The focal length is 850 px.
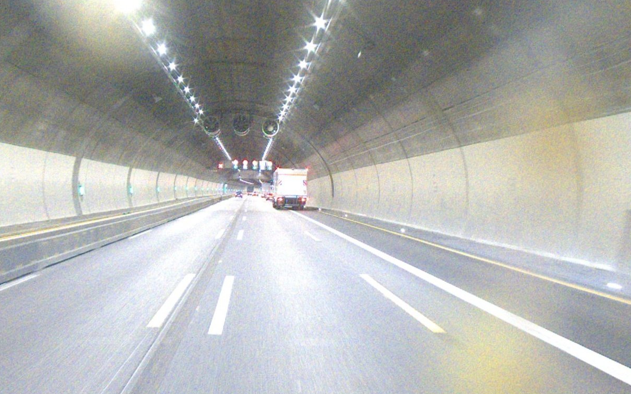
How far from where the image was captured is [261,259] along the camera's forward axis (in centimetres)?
1897

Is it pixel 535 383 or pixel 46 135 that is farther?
pixel 46 135

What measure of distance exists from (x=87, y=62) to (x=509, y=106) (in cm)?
1804

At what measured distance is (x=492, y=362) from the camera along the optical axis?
25.7ft

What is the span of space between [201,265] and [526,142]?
32.7 feet

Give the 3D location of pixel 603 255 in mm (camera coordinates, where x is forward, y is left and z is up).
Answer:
(17621, -5883, -1152)

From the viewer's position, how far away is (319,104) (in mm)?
50203

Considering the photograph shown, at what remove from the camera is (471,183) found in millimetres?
28892

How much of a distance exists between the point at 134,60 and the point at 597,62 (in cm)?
2531

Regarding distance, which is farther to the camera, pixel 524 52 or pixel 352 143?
pixel 352 143

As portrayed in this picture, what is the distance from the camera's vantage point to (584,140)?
1888 centimetres

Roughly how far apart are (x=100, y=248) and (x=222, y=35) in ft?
58.2

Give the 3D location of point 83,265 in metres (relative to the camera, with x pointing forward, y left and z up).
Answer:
(16.81, 4.66, -1.31)

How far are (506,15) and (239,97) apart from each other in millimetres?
45051

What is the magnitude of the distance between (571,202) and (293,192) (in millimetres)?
52255

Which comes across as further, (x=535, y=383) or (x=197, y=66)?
(x=197, y=66)

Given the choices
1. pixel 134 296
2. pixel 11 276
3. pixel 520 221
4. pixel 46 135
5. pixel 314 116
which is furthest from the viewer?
pixel 314 116

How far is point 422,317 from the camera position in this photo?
10600 mm

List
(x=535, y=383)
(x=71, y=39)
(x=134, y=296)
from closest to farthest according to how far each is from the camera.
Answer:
(x=535, y=383) < (x=134, y=296) < (x=71, y=39)

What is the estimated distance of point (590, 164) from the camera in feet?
61.6

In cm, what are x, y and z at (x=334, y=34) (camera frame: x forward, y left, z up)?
(3181, -72, 582)

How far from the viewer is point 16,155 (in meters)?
32.9

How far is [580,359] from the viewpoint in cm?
810
